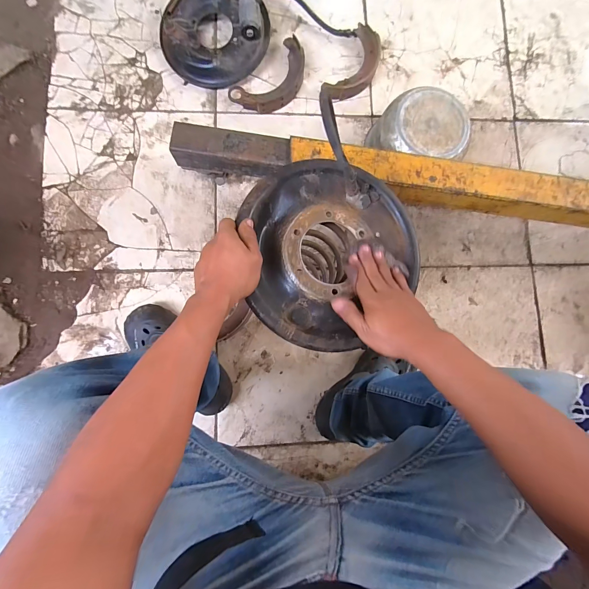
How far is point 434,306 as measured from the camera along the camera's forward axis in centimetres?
75.2

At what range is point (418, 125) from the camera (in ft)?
2.14

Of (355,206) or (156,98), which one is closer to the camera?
(355,206)

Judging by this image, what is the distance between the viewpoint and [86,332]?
68.0 cm

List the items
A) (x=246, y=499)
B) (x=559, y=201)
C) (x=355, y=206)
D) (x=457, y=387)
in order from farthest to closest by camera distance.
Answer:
(x=559, y=201)
(x=355, y=206)
(x=246, y=499)
(x=457, y=387)

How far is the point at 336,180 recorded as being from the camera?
17.46 inches

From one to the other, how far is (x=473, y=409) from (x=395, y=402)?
225mm

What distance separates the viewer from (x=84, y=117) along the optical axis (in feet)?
2.38

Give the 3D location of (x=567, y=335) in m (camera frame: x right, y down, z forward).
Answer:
(0.691, 0.104, 0.765)

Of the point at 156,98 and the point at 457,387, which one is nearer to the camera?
the point at 457,387

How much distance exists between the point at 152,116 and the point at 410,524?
0.93 metres

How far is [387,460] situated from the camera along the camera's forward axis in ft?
1.24

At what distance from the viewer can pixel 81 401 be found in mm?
262

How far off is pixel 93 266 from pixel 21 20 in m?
0.62

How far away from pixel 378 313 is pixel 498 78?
0.86 metres

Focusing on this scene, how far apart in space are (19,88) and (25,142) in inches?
5.26

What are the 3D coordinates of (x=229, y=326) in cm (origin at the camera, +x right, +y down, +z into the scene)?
(-14.5, 7.0, 66.9)

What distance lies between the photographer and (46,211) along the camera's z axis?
2.305ft

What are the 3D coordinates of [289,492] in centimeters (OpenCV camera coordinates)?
(-0.6, 23.3, 35.5)

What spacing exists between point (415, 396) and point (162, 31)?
97.8 centimetres

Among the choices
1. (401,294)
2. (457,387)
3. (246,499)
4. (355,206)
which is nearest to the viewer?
(457,387)

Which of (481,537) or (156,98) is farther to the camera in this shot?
(156,98)

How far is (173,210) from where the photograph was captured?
2.368ft
